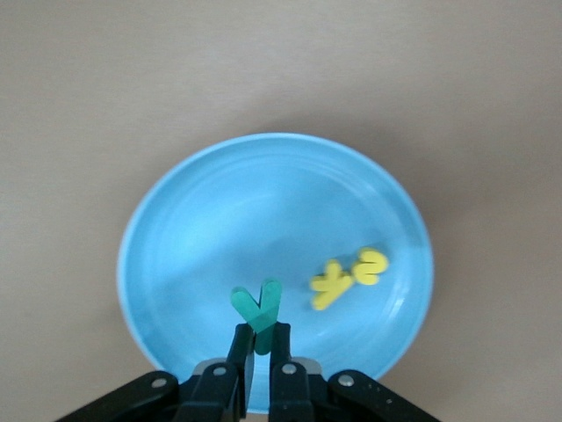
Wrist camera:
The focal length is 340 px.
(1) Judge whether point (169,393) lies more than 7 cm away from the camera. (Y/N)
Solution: Y
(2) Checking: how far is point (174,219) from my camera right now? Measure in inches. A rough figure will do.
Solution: 9
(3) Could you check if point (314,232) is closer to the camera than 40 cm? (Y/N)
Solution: Y
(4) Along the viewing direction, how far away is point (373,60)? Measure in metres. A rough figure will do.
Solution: 0.20
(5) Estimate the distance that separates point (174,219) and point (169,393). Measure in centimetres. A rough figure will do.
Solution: 13
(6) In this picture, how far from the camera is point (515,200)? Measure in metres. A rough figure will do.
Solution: 0.23
